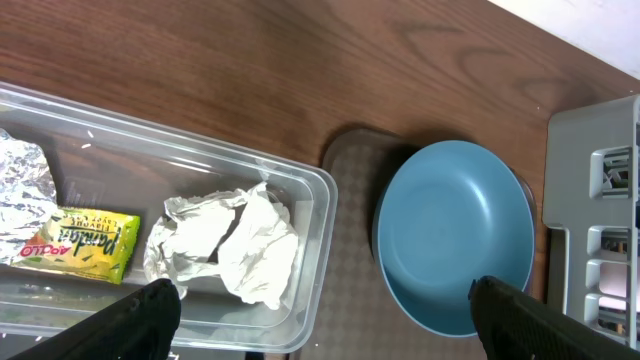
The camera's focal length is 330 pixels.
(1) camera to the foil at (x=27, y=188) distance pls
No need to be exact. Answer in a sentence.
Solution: The z-distance from the camera to the foil at (x=27, y=188) is 248 mm.
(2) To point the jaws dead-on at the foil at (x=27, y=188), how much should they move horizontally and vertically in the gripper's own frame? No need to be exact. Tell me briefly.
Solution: Go 228 mm left and 43 mm down.
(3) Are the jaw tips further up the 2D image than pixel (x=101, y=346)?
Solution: Yes.
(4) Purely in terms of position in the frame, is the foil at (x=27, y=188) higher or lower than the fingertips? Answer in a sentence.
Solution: In the frame, the foil at (x=27, y=188) appears higher than the fingertips.
